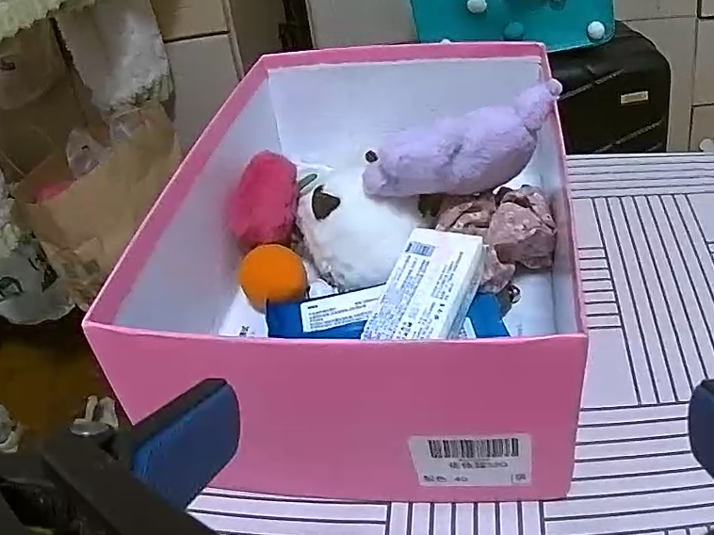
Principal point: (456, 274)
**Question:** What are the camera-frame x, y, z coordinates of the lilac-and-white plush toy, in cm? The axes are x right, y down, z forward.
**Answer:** (0.9, -3.9, 38.7)

